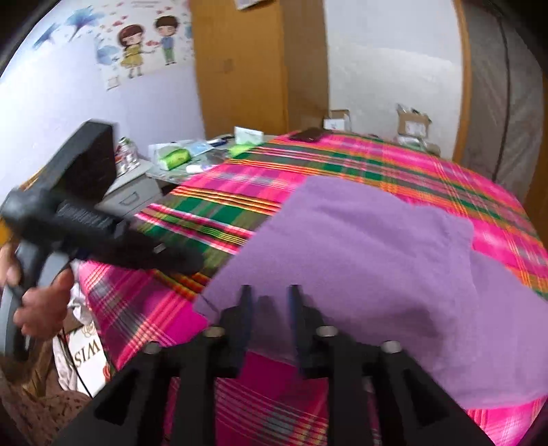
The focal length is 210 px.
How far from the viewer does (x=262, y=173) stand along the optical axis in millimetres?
360

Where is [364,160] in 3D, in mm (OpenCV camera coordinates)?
(191, -156, 394)

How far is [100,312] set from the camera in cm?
15.8

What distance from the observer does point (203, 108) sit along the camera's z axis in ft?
4.436

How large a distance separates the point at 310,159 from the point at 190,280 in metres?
0.327

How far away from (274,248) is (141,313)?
141 millimetres

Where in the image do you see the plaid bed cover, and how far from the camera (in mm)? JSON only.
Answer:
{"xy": [212, 213], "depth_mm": 277}

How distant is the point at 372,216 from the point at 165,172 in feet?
2.744

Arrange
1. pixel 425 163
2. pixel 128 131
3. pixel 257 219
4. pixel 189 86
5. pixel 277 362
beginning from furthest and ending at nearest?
pixel 189 86 > pixel 128 131 > pixel 425 163 > pixel 257 219 > pixel 277 362

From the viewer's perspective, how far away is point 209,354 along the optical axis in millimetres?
67

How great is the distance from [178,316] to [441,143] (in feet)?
5.078

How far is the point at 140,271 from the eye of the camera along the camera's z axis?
0.662 feet

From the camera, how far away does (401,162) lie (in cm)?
39.2

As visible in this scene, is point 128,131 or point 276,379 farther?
point 128,131

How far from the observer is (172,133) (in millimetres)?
1315

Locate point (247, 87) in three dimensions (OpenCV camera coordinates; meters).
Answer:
(-0.149, -0.870, 1.021)

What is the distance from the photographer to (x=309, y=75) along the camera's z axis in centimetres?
101.3

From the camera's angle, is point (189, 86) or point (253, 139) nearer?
point (253, 139)
